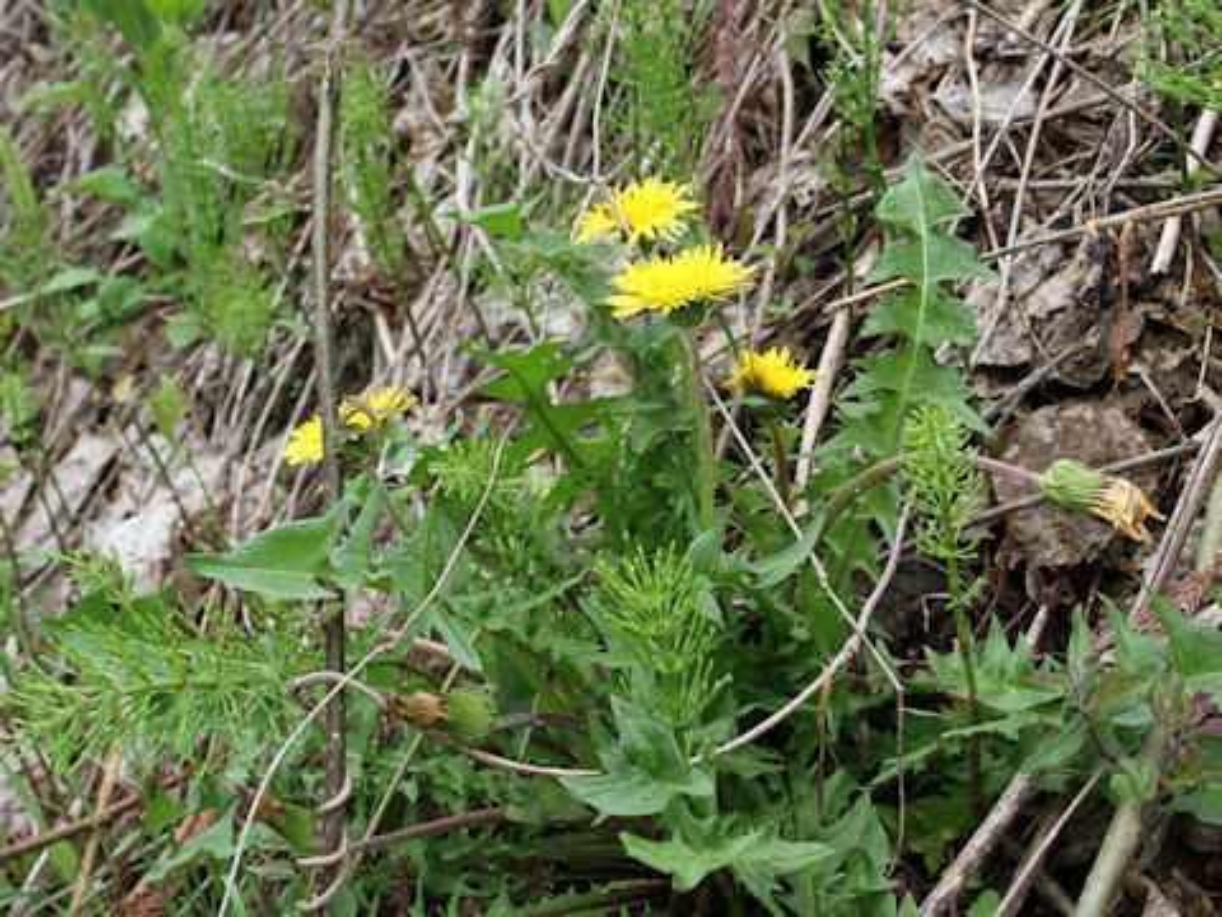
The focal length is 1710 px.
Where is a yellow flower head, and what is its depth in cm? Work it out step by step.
Pixel: (678, 281)
Endpoints: (607, 299), (754, 268)
Size in pixels = √((754 - 607)² + (299 - 268)²) = 150 px
Physical size ≈ 4.4 cm
Depth = focal length × physical size / size in pixels = 1710 × 4.4 / 150 = 50.2 cm
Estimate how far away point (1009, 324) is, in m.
0.63
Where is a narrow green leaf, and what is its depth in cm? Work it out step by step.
Pixel: (281, 559)
Endpoints: (199, 574), (334, 541)
Size in pixels = √((334 - 199)² + (574 - 541)²) = 139 px
Physical size ≈ 3.9 cm
Depth = focal length × physical size / size in pixels = 1710 × 3.9 / 139 = 48.0 cm
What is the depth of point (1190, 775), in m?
0.45
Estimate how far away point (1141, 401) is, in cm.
59.0
